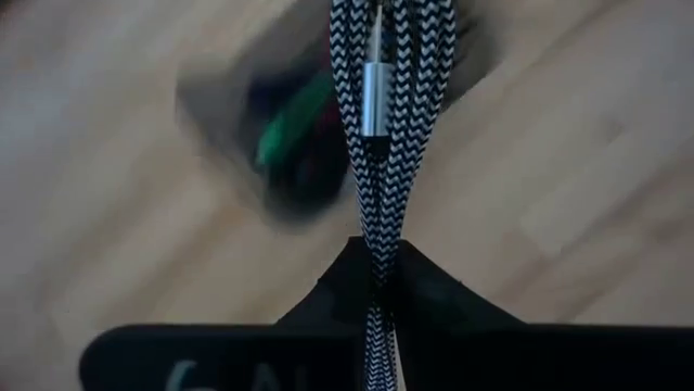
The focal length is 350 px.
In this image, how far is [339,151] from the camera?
263mm

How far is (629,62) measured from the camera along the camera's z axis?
0.281 meters

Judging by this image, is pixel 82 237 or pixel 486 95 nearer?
pixel 486 95

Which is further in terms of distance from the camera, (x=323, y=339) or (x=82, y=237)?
(x=82, y=237)

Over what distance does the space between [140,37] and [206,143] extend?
11.8cm

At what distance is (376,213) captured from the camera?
0.085m

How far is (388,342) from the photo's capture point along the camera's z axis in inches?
3.66

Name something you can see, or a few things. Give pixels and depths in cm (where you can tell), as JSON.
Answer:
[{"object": "silver plug", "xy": [374, 103], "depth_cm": 7.7}, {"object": "black-and-white braided USB-C cable", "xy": [393, 76]}]

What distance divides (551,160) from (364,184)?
0.261m

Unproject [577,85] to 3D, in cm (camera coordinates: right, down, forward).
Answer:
(18.6, -9.3, 28.5)

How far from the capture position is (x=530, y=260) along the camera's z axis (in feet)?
0.948

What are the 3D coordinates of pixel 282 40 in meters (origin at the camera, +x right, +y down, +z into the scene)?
(-0.059, -0.138, 0.306)

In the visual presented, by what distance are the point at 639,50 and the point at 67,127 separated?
1.652ft

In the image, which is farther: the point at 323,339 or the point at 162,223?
the point at 162,223

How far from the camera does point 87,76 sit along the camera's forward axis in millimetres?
324

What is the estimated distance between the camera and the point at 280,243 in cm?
30.9

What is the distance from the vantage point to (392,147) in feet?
0.261

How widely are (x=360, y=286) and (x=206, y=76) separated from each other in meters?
0.301
